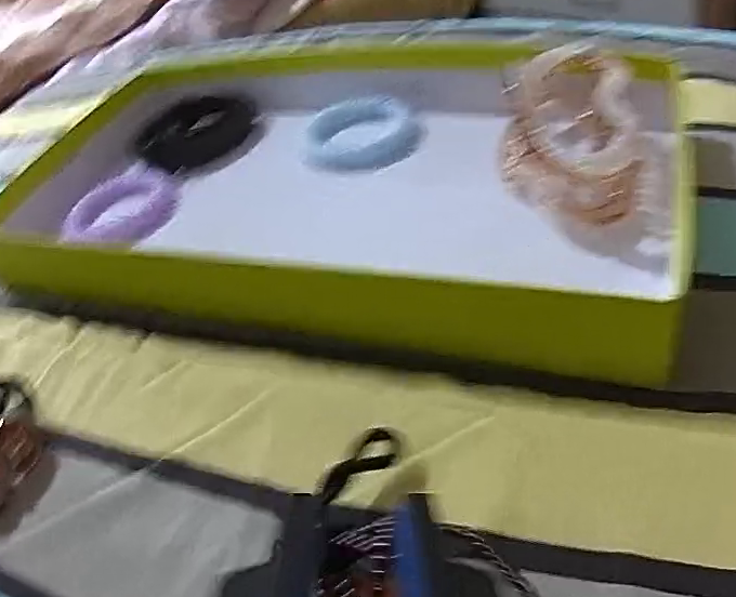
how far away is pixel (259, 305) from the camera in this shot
8.0 inches.
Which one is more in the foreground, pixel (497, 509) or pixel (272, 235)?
Pixel (497, 509).
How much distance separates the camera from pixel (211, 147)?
11.9 inches.
